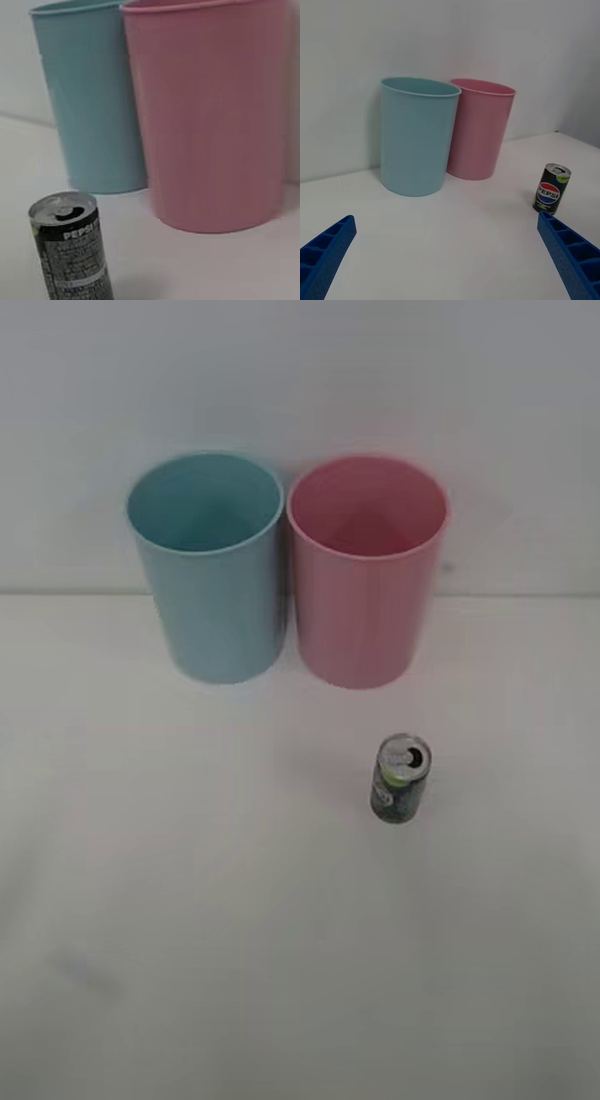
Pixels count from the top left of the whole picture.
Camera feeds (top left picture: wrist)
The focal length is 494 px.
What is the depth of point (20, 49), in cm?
88.8
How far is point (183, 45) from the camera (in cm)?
42.4
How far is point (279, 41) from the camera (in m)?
0.441
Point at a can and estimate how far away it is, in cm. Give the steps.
Location: (73, 263)
Opposite edges: (41, 267), (104, 255)
Size in pixels = sqrt((104 - 41)**2 + (267 - 255)**2) = 64 px
Actual size ~ 4.9 cm
Depth = focal length * actual size / size in pixels = 494 * 4.9 / 64 = 37.8 cm
